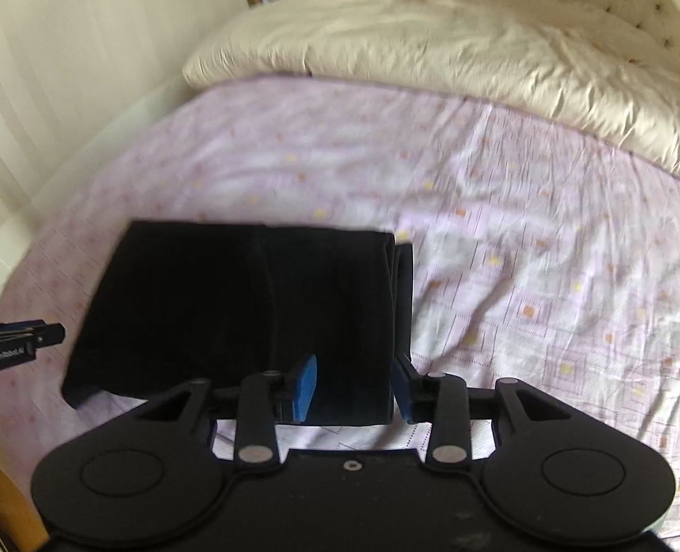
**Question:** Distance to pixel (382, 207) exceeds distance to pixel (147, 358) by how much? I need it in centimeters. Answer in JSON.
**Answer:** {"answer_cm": 9.4}

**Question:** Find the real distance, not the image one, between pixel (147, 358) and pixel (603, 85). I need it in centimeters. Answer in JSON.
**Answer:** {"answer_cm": 73.5}

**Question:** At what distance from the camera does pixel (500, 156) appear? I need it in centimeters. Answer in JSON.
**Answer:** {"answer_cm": 37.2}

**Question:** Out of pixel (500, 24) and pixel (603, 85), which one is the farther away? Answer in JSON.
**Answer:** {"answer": "pixel (500, 24)"}

